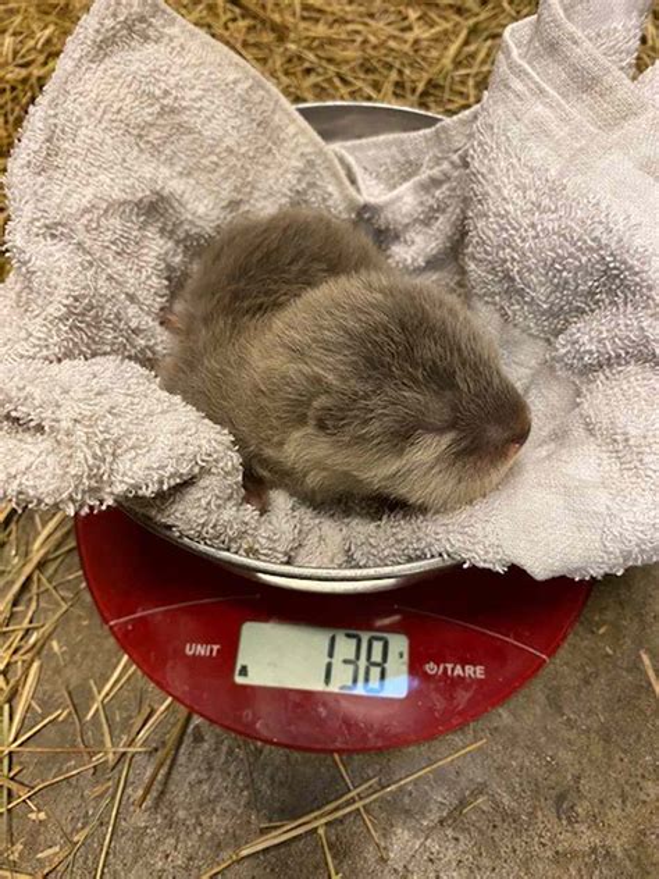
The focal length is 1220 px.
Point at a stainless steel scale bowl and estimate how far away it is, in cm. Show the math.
Position in the image: (331, 577)
Edges: (306, 590), (364, 106)
Size in pixels = sqrt((364 - 306)^2 + (590 - 106)^2) = 487 px
Actual size ≈ 15.6 cm
Distance from the camera = focal length * actual size / size in pixels = 1220 * 15.6 / 487 = 39.1 cm
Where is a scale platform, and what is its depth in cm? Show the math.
Position in the image: (323, 644)
Edges: (102, 615), (540, 669)
Size in pixels = sqrt((540 - 102)^2 + (669 - 615)^2) = 441 px
Actual size ≈ 15.4 cm
Distance from the camera = focal length * actual size / size in pixels = 1220 * 15.4 / 441 = 42.6 cm
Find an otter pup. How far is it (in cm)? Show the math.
Position in the image: (341, 367)
Edges: (191, 278), (508, 468)
Size in pixels = sqrt((508 - 191)^2 + (468 - 278)^2) = 370 px
Actual size ≈ 12.3 cm
Distance from the camera = focal length * actual size / size in pixels = 1220 * 12.3 / 370 = 40.6 cm
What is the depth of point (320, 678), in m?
0.417
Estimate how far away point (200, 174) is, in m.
0.465
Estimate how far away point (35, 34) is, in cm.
55.2
